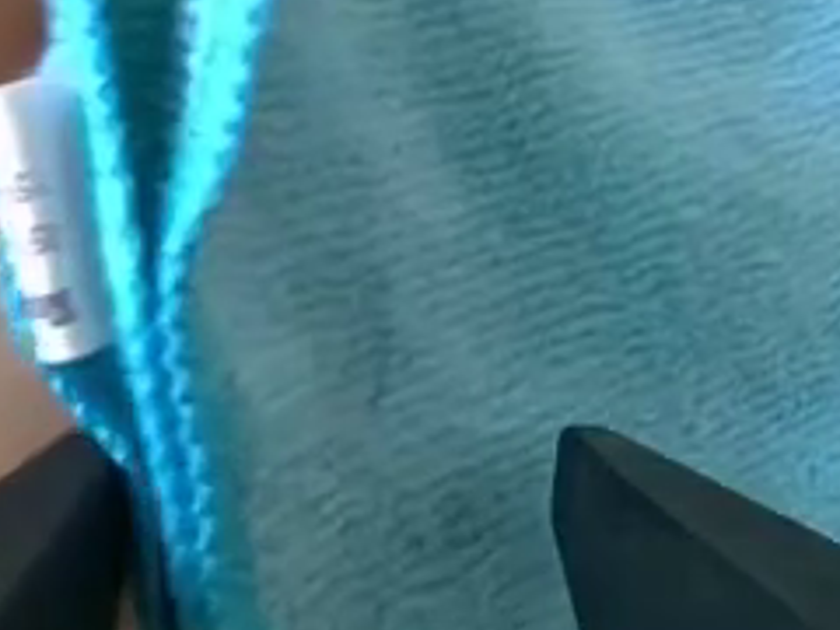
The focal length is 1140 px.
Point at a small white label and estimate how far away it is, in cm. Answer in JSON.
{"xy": [33, 218], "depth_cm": 9.4}
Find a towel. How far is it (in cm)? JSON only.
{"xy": [705, 246], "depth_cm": 13.5}
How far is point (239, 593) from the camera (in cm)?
10.2
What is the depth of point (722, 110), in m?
0.140
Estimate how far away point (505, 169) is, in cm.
12.6
